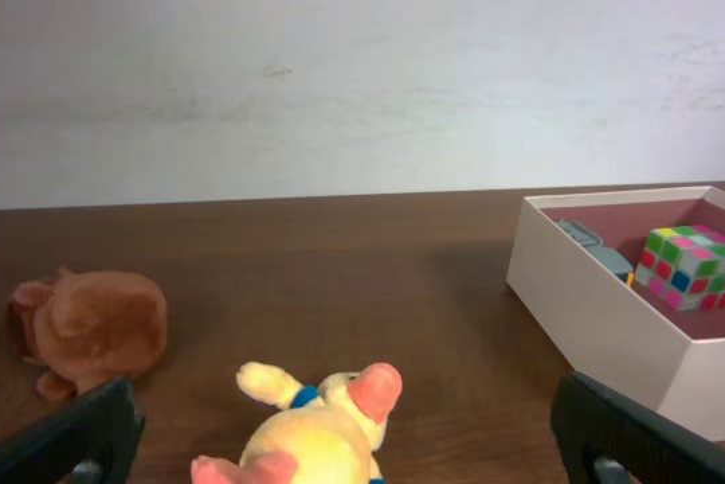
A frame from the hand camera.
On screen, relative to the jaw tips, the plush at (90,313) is higher.
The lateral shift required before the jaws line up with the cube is 0.290 meters to the right.
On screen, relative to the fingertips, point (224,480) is lower.
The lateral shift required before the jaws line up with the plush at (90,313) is 0.173 meters to the left.
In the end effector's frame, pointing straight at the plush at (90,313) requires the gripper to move down.
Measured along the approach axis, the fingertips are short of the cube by 0.249 meters.
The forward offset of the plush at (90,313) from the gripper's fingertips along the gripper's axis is 0.167 meters.
